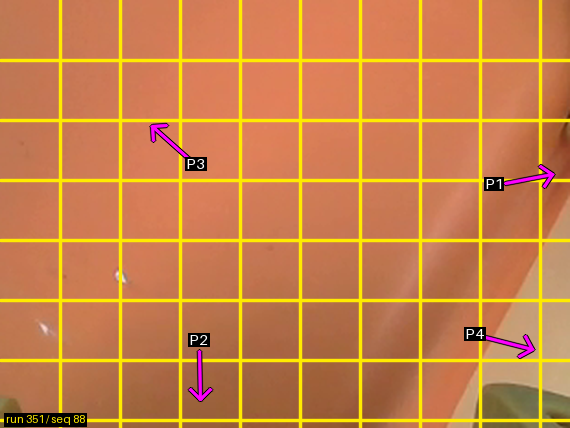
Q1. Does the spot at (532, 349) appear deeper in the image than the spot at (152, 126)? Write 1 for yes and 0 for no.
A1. 1

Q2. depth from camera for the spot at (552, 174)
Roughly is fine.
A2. Approx. 161 millimeters.

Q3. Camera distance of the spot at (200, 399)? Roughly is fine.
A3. Approx. 137 millimeters.

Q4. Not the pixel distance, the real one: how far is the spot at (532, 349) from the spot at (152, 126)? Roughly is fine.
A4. Approx. 126 millimeters.

